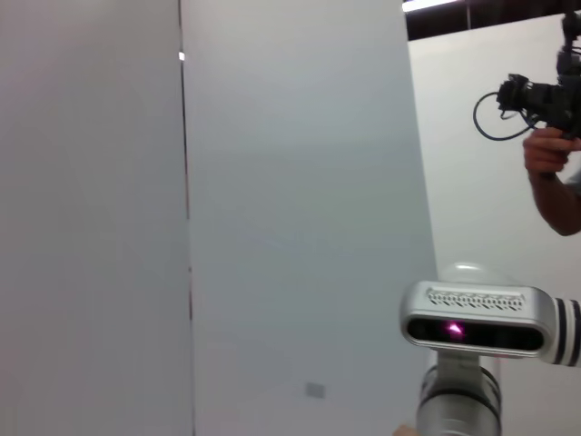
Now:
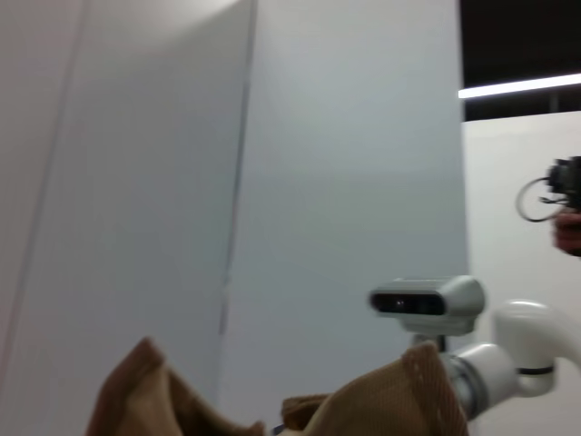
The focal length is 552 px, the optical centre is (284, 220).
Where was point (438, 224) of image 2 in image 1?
[401, 190]
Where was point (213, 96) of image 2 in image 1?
[150, 75]
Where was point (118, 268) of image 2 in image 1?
[85, 290]
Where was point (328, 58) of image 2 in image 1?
[266, 19]
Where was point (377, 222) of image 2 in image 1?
[339, 193]
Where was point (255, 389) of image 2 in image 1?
[238, 375]
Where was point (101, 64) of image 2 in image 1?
[28, 69]
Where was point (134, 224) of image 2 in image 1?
[93, 239]
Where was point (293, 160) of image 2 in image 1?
[244, 135]
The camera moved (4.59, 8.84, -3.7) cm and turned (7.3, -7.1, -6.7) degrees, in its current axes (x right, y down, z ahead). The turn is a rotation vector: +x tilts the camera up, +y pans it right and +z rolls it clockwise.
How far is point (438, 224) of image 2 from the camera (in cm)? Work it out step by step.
In image 1: (401, 190)
Lens distortion: small
Corrected for the turn = (401, 190) rotated by (-7.3, 7.1, 6.7) degrees = (474, 279)
Parallax in y = 279 - 224 = 55 px
Pixels from centre = 279 - 220 = 59 px
Depth = (focal length * move down - pixels from centre * move ahead) / parallax = (552 * 8.84 - 59 * (-3.7)) / 55 = (4879.68 - (-218.3)) / 55 = 5097.98 / 55 = 92.7 cm
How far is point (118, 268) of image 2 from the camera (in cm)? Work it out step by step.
In image 1: (85, 290)
Lens distortion: small
Corrected for the turn = (85, 290) rotated by (-7.3, 7.1, 6.7) degrees = (145, 339)
Parallax in y = 339 - 268 = 71 px
Pixels from centre = 339 - 220 = 119 px
Depth = (focal length * move down - pixels from centre * move ahead) / parallax = (552 * 8.84 - 119 * (-3.7)) / 71 = (4879.68 - (-440.3)) / 71 = 5319.98 / 71 = 74.9 cm
